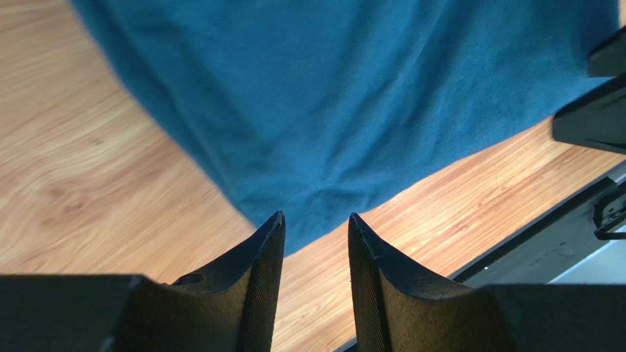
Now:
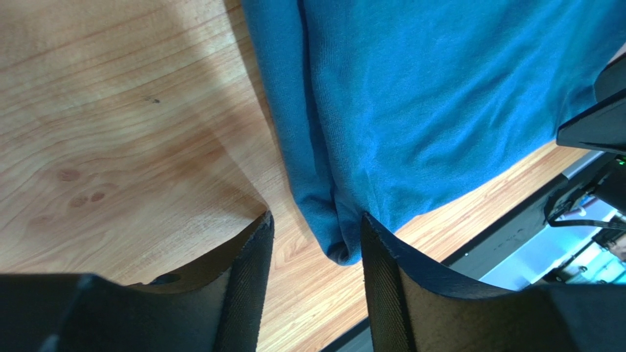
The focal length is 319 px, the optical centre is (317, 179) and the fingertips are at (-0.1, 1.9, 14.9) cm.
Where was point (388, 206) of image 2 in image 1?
[319, 207]
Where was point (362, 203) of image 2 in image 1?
[290, 205]
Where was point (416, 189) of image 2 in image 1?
[344, 189]
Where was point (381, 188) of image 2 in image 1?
[306, 192]
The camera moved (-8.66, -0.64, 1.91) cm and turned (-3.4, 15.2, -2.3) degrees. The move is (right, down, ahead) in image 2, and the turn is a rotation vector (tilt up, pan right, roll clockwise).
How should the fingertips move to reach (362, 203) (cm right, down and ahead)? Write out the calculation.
Match in image 1: (290, 205)
Lens distortion: small
Corrected for the turn = (290, 205) rotated by (3.4, -15.2, 2.3) degrees = (200, 184)
Shift in x = 200 − 362 = -162 px
Pixels from centre = 200 − 317 = -117 px
Depth = (focal length × move right − pixels from centre × move ahead) / shift = (319 × (-8.66) − (-117) × 1.91) / (-162) = (-2762.54 − (-223.47)) / (-162) = -2539.07 / (-162) = 15.7 cm
Right of the camera = (x − centre x) × depth / focal length = (362 − 317) × 15.7 / 319 = 2.2 cm
Down from the camera = (y − centre y) × depth / focal length = (203 − 179) × 15.7 / 319 = 1.2 cm
Offset = (right, down, depth) − fingertips = (2.2, 1.2, 15.7) − (-0.1, 1.9, 14.9) = (2.3, -0.7, 0.8) cm
Between the fingers? maybe
